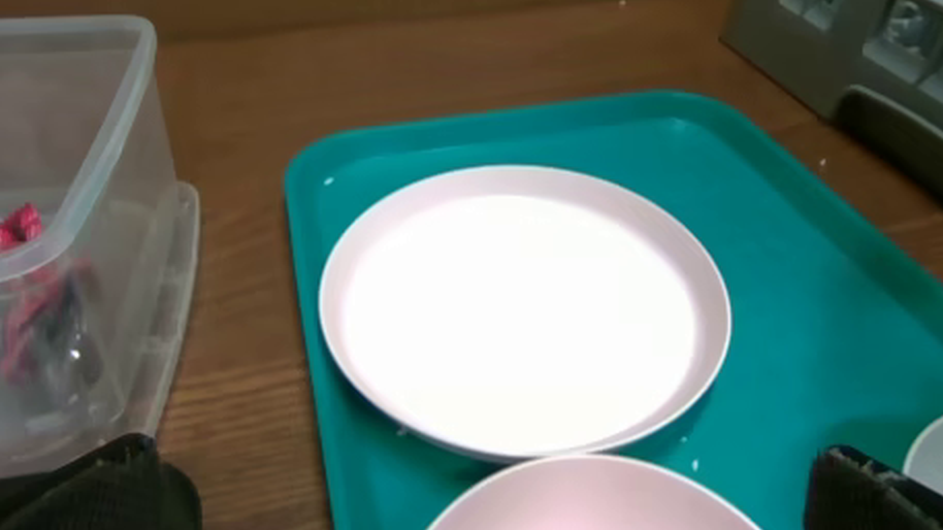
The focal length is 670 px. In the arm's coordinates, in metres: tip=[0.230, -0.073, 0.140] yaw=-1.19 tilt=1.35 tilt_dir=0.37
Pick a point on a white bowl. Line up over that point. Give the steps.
White bowl: at (584, 528)
Going straight down, the gripper lands: below the image
Error right in the image ≈ 0.037 m
Error up in the image ≈ 0.055 m
Image right, in the arm's axes = (cos(yaw), sin(yaw)) = (cos(-1.19), sin(-1.19)) = (0.372, -0.928)
Image up, in the arm's axes = (-sin(yaw), cos(yaw)) = (0.928, 0.372)
Move = error right × image right + error up × image up = 0.037 × (0.372, -0.928) + 0.055 × (0.928, 0.372) = (0.065, -0.014) m
Target = tip + move = (0.230, -0.073) + (0.065, -0.014) = (0.295, -0.087) m
Distance to move = √(0.065² + (-0.014)²) = 0.066 m
Lined up before moving (within 0.02 m)? 0.066 ≥ 0.02, so no
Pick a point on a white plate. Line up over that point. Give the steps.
White plate: at (525, 308)
Going straight down, the gripper lands: below the image
Error right in the image ≈ 0.025 m
Error up in the image ≈ 0.174 m
Image right, in the arm's axes = (cos(yaw), sin(yaw)) = (cos(-1.19), sin(-1.19)) = (0.372, -0.928)
Image up, in the arm's axes = (-sin(yaw), cos(yaw)) = (0.928, 0.372)
Move = error right × image right + error up × image up = 0.025 × (0.372, -0.928) + 0.174 × (0.928, 0.372) = (0.171, 0.042) m
Target = tip + move = (0.230, -0.073) + (0.171, 0.042) = (0.401, -0.031) m
Distance to move = √(0.171² + 0.042²) = 0.176 m
Lined up before moving (within 0.02 m)? 0.176 ≥ 0.02, so no
